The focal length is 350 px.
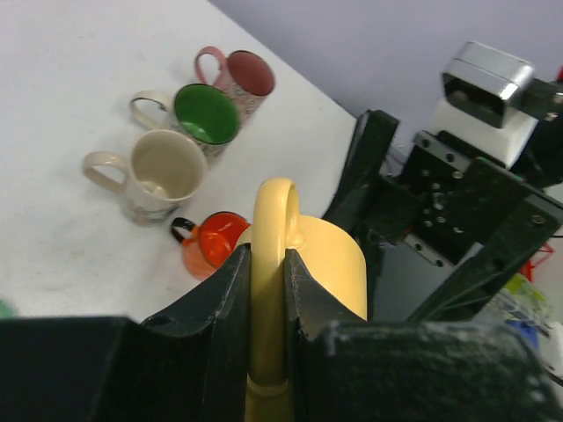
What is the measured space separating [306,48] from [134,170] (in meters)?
0.551

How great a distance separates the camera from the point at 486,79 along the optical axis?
0.618ft

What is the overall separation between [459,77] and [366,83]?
682 millimetres

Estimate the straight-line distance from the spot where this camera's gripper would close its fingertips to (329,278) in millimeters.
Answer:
31

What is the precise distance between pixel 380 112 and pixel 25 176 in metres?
0.448

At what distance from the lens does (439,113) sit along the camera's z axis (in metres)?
0.240

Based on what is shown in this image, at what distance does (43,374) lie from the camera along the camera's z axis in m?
0.030

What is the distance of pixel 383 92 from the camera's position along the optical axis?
832 millimetres

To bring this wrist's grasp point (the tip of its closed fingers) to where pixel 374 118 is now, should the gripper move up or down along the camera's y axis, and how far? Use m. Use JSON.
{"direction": "up", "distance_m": 0.086}

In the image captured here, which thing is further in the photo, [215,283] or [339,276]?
[339,276]

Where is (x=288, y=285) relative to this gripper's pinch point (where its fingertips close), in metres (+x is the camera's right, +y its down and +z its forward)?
(0.007, 0.003, -0.049)

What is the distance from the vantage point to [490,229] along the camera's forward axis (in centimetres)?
22.6

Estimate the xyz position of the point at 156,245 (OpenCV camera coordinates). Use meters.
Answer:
(-0.180, 0.045, 0.502)

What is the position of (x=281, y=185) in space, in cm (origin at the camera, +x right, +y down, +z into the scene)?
(0.1, -1.2, 14.5)

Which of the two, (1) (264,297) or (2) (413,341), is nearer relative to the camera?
(2) (413,341)

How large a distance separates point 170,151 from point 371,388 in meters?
0.452

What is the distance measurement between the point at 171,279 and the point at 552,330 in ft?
3.717

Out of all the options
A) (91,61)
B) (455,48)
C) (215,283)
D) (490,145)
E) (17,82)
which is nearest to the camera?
(215,283)

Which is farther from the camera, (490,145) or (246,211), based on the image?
(246,211)

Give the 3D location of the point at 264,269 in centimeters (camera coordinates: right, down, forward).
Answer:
(-0.6, 2.0, 12.8)

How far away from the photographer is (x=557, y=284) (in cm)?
113.6

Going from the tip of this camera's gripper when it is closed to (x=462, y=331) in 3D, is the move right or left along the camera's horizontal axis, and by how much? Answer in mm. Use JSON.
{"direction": "right", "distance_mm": 22}

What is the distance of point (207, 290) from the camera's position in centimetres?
9.5

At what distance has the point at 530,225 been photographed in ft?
0.641

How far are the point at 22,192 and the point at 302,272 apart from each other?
0.469 m

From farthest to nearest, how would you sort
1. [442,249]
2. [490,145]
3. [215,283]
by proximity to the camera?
[442,249]
[490,145]
[215,283]

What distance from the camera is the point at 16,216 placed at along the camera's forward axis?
1.391ft
